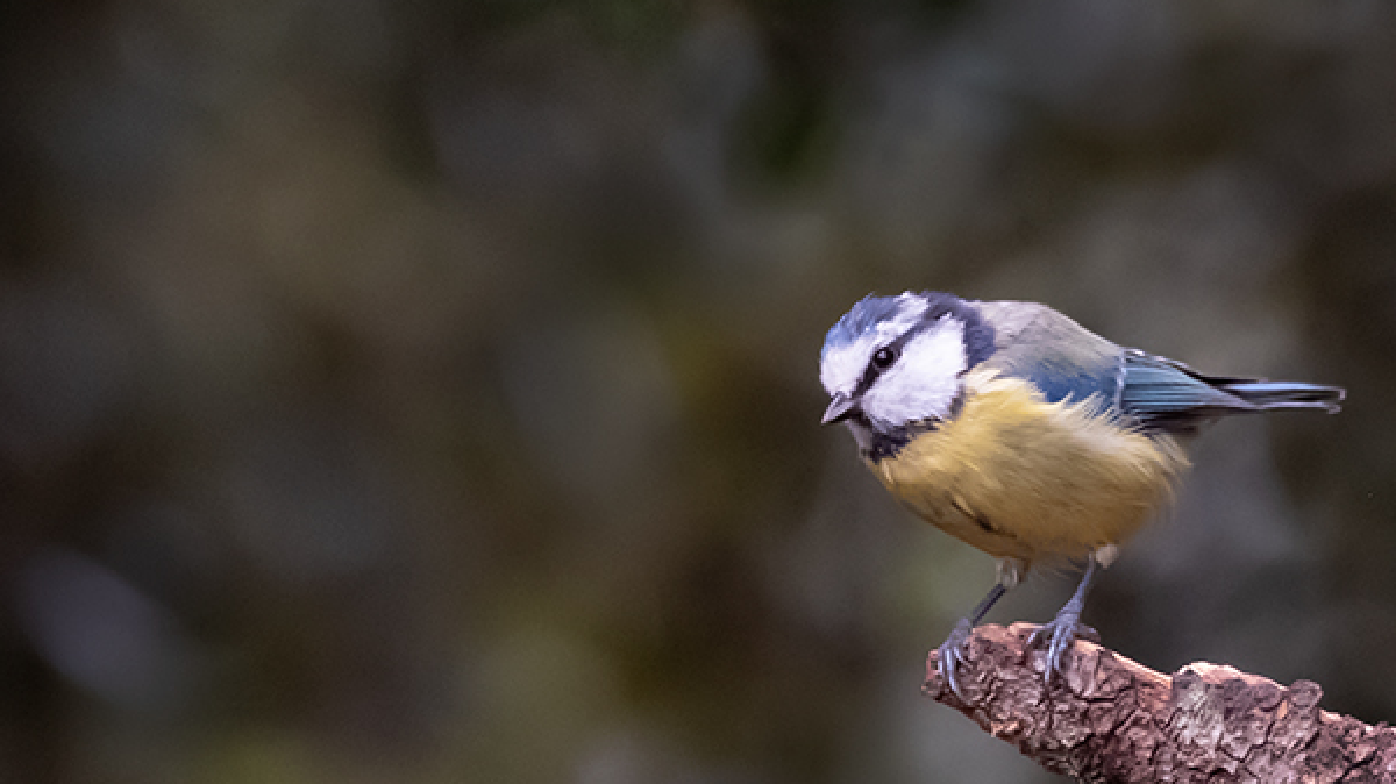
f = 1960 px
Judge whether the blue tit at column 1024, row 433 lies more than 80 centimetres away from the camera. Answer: nope
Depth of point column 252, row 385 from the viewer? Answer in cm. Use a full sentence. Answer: Measured from the camera, point column 252, row 385 is 53.0 centimetres away.
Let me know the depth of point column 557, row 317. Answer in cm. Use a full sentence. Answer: Point column 557, row 317 is at a depth of 53.3 centimetres.
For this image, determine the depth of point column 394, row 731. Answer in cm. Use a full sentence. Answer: The photo places point column 394, row 731 at a depth of 53.4 centimetres.
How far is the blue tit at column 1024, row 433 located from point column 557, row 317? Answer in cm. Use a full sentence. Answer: The real-world distance between the blue tit at column 1024, row 433 and point column 557, row 317 is approximately 18.6 centimetres.
